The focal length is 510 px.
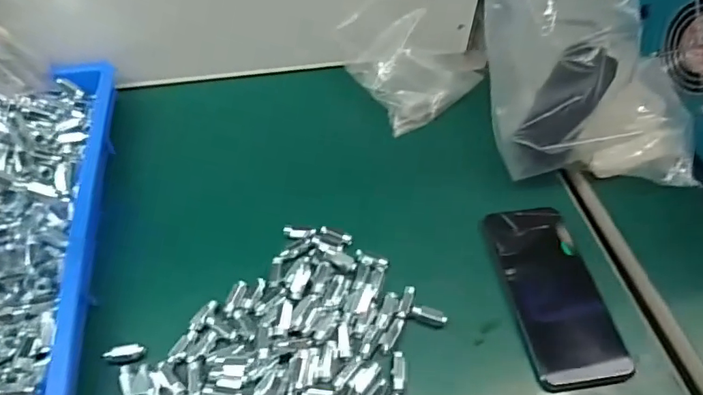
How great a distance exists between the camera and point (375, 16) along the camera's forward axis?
21.24 inches

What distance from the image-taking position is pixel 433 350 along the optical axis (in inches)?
15.59

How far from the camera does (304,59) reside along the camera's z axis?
546 millimetres

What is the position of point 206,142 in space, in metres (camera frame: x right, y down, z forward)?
(-0.150, -0.057, 0.527)

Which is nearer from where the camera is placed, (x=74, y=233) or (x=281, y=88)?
(x=74, y=233)

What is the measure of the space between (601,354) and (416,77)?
30.9 cm

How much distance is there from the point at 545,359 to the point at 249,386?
0.773ft

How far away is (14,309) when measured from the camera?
1.165ft

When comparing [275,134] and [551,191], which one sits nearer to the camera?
[551,191]

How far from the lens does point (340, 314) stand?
1.297 feet

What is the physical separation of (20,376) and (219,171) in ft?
0.845

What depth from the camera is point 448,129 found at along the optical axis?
544 mm

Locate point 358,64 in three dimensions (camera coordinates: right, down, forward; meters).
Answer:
(0.007, -0.142, 0.543)

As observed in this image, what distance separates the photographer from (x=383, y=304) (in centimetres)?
40.3

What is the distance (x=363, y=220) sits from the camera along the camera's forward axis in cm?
54.4

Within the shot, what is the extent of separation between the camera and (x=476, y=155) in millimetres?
529

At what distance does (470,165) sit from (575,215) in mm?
113

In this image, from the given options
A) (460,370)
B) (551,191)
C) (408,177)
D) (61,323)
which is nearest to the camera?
(61,323)

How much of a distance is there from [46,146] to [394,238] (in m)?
0.335

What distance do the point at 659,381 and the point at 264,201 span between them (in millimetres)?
381

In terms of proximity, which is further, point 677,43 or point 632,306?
point 677,43

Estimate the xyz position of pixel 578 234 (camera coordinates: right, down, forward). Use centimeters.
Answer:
(19.9, 3.2, 44.8)

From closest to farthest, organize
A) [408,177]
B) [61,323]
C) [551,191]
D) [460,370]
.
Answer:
[61,323] < [460,370] < [551,191] < [408,177]
